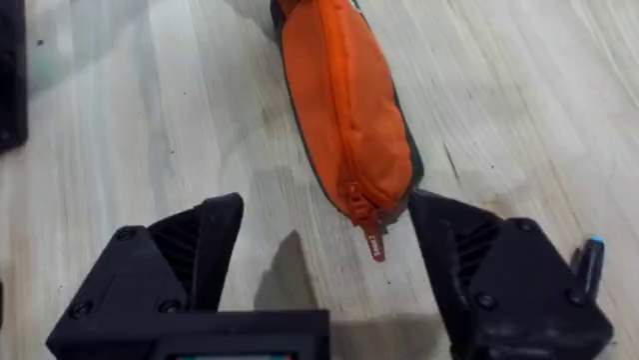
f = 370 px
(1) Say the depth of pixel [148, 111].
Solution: 352 millimetres
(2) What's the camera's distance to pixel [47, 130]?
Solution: 370 millimetres
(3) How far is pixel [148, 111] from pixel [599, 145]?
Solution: 382 millimetres
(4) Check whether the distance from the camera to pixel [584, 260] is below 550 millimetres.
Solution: Yes
